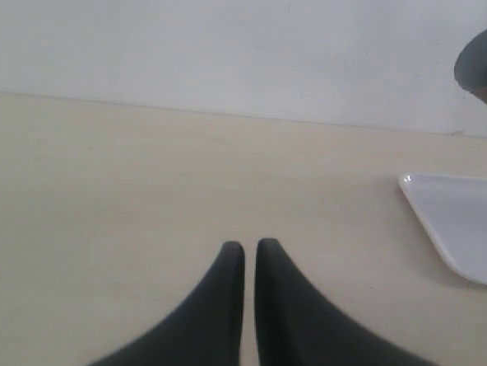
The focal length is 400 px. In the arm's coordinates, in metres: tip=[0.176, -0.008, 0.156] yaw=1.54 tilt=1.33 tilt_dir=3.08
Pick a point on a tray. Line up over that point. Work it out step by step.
Tray: pixel (475, 223)
Spot straight below the gripper: below the image
Offset right in the image ~ 0.279 m
Offset up in the image ~ 0.278 m
Image right, in the arm's axes = (cos(yaw), sin(yaw)) = (cos(1.54), sin(1.54)) = (0.031, 1.000)
Image up, in the arm's axes = (-sin(yaw), cos(yaw)) = (-1.000, 0.031)
Move = offset right * image right + offset up * image up = 0.279 * (0.031, 1.000) + 0.278 * (-1.000, 0.031) = (-0.269, 0.288) m
Goal = tip + move = (0.176, -0.008) + (-0.269, 0.288) = (-0.093, 0.280) m
Length of the move = sqrt((-0.269)**2 + 0.288**2) = 0.394 m
Lined up already (within 0.02 m)? 0.394 >= 0.02, so no
